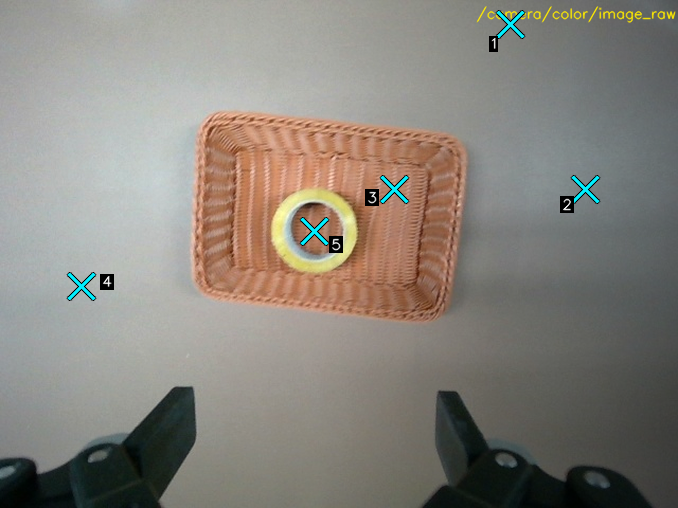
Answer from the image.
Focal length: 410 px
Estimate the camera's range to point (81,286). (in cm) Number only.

62

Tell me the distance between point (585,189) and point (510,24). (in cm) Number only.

25

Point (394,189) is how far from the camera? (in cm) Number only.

59

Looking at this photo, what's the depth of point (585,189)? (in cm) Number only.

57

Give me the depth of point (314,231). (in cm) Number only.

60

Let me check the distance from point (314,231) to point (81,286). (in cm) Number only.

37

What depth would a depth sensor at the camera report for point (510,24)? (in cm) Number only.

55

